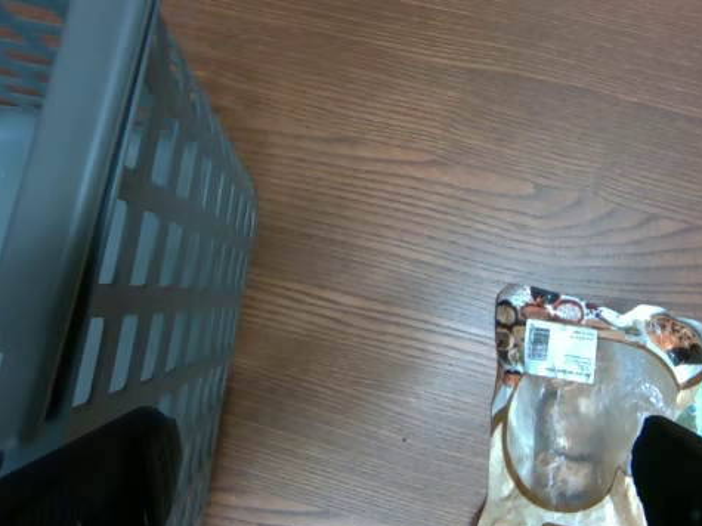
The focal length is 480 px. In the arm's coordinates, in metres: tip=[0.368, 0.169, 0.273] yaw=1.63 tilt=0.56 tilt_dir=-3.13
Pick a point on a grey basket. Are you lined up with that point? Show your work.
Grey basket: at (93, 200)
Going straight down, the gripper lands at: (389, 348)
Gap right in the picture ≈ -0.064 m
Gap up in the picture ≈ 0.047 m
Picture right, in the arm's axes = (cos(yaw), sin(yaw)) = (cos(1.63), sin(1.63)) = (-0.059, 0.998)
Picture up, in the arm's axes = (-sin(yaw), cos(yaw)) = (-0.998, -0.059)
Move = gap right * picture right + gap up * picture up = -0.064 * (-0.059, 0.998) + 0.047 * (-0.998, -0.059) = (-0.043, -0.067) m
Target = tip + move = (0.368, 0.169) + (-0.043, -0.067) = (0.325, 0.102) m
Length of the move = sqrt((-0.043)^2 + (-0.067)^2) = 0.080 m
Lined up (within 0.02 m)? 0.080 >= 0.02, so no
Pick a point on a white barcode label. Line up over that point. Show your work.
White barcode label: at (559, 345)
Going straight down, the gripper lands at: (389, 348)
Gap right in the picture ≈ 0.120 m
Gap up in the picture ≈ 0.006 m
Picture right, in the arm's axes = (cos(yaw), sin(yaw)) = (cos(1.63), sin(1.63)) = (-0.059, 0.998)
Picture up, in the arm's axes = (-sin(yaw), cos(yaw)) = (-0.998, -0.059)
Move = gap right * picture right + gap up * picture up = 0.120 * (-0.059, 0.998) + 0.006 * (-0.998, -0.059) = (-0.013, 0.119) m
Target = tip + move = (0.368, 0.169) + (-0.013, 0.119) = (0.355, 0.288) m
Length of the move = sqrt((-0.013)^2 + 0.119^2) = 0.120 m
Lined up before the move (within 0.02 m)? 0.120 >= 0.02, so no
